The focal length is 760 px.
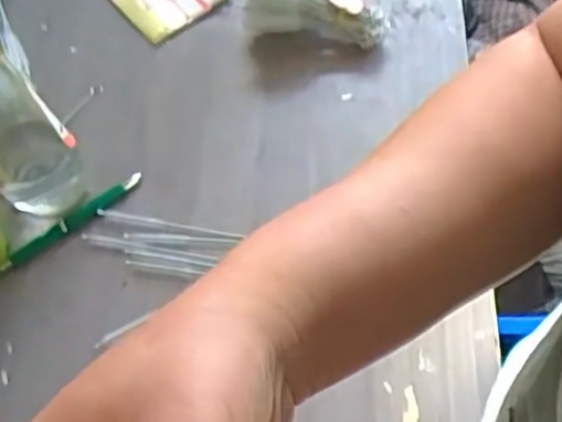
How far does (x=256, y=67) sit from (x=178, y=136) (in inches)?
4.07

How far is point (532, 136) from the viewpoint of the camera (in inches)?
11.67

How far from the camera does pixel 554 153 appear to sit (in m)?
0.30

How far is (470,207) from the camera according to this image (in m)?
0.28

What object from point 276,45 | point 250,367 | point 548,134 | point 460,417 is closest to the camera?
point 250,367

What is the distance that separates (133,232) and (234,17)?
25.1 cm

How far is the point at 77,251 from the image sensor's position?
0.67m

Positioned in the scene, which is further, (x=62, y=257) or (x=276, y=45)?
(x=276, y=45)

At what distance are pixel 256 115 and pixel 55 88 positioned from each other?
202mm

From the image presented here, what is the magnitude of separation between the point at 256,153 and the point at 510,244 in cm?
40.1

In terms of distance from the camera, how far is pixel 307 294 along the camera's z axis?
9.61 inches

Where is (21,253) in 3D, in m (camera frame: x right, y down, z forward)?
(-0.212, 0.035, 0.671)

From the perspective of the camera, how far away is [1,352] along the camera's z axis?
630mm

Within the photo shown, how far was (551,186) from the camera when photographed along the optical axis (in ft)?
0.98

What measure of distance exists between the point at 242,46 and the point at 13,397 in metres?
0.37

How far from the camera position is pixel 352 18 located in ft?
2.39

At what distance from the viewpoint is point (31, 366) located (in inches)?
24.53

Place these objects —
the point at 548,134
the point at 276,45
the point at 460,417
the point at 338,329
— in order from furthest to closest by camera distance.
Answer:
1. the point at 276,45
2. the point at 460,417
3. the point at 548,134
4. the point at 338,329

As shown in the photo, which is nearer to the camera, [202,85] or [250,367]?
[250,367]

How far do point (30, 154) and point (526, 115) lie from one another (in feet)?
1.55

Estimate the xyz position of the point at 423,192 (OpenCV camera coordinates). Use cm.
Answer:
(5.3, -0.7, 27.6)

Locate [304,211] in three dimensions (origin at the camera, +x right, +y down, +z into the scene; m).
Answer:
(0.009, 0.000, 0.270)
